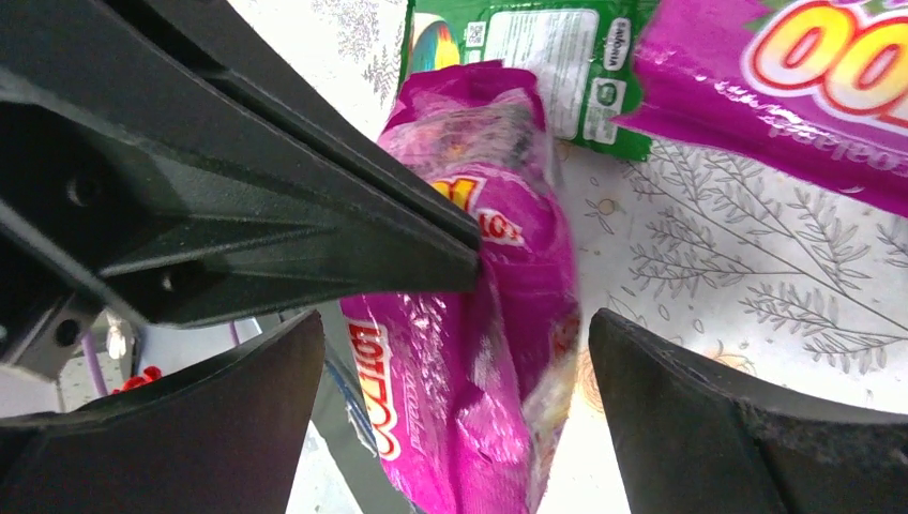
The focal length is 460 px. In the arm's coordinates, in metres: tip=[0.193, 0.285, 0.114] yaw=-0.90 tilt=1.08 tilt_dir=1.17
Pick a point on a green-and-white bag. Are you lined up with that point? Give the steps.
Green-and-white bag: at (525, 55)
Where the gripper would land if lowered straight down: (455, 319)
Gap right in the image ≈ -0.027 m, ignoring height (the point only appears right of the landing spot because of the viewpoint)
Gap up in the image ≈ 0.121 m
Image right, in the arm's axes = (cos(yaw), sin(yaw)) = (cos(-0.90), sin(-0.90)) = (0.622, -0.783)
Image up, in the arm's axes = (-sin(yaw), cos(yaw)) = (0.783, 0.622)
Move = gap right * image right + gap up * image up = -0.027 * (0.622, -0.783) + 0.121 * (0.783, 0.622) = (0.078, 0.096) m
Goal = tip + move = (0.193, 0.285) + (0.078, 0.096) = (0.271, 0.381) m
Distance to move = sqrt(0.078^2 + 0.096^2) = 0.124 m
Lined up (within 0.02 m)? 0.124 >= 0.02, so no
